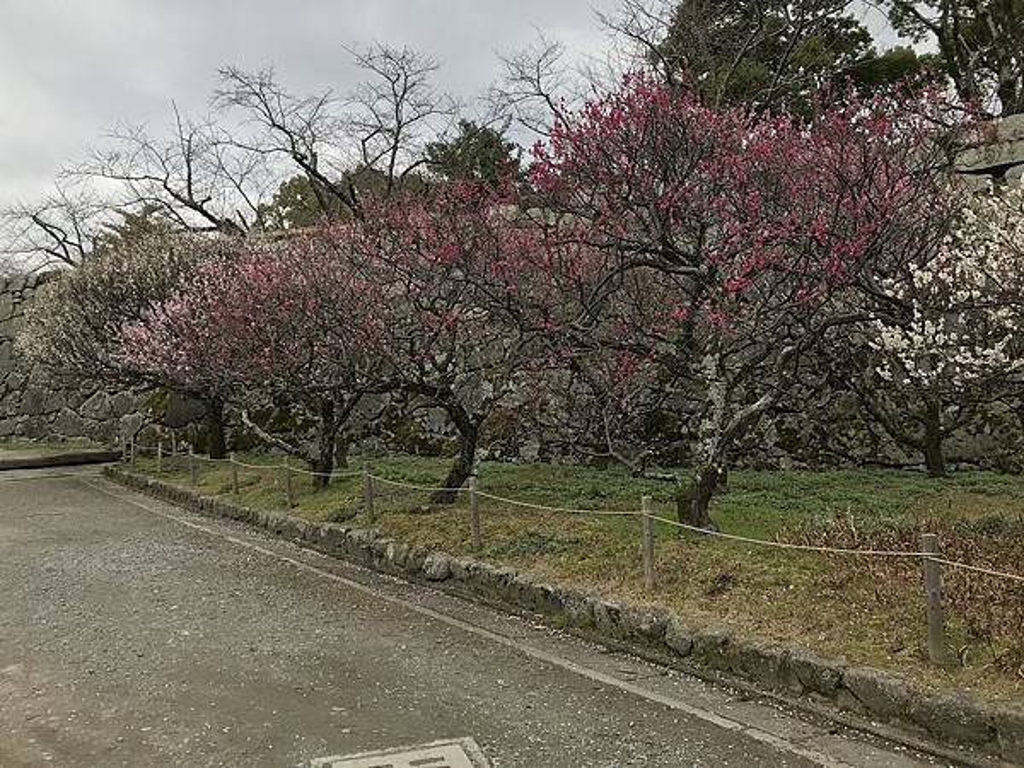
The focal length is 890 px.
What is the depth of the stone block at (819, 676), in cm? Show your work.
Opposite edges: (789, 663), (842, 683)
True size ~ 33.6 cm
Size in the image = sqrt((842 - 789)**2 + (683 - 663)**2) = 57 px
Distance from the camera = focal length * true size / size in the image = 890 * 33.6 / 57 = 524.6 cm
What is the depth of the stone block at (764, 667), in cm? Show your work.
Opposite edges: (739, 664), (786, 664)
True size ~ 29.8 cm
Size in the image = 786 - 739 = 47 px
Distance from the camera = focal length * true size / size in the image = 890 * 29.8 / 47 = 564.3 cm
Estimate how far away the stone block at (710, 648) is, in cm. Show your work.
Opposite edges: (714, 631), (714, 668)
True size ~ 24.8 cm
Size in the image = 668 - 631 = 37 px
Distance from the camera = focal length * true size / size in the image = 890 * 24.8 / 37 = 596.5 cm
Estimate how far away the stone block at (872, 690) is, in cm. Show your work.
Opposite edges: (842, 680), (908, 705)
True size ~ 39.5 cm
Size in the image = sqrt((908 - 842)**2 + (705 - 680)**2) = 71 px
Distance from the camera = focal length * true size / size in the image = 890 * 39.5 / 71 = 495.1 cm
